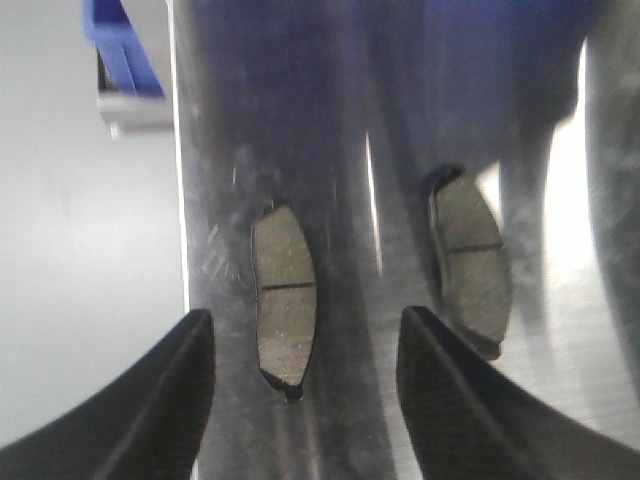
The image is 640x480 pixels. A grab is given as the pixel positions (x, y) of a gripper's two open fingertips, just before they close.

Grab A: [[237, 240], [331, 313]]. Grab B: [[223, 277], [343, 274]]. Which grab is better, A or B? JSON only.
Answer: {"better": "B", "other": "slips"}

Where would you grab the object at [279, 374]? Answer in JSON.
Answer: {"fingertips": [[237, 300], [334, 290]]}

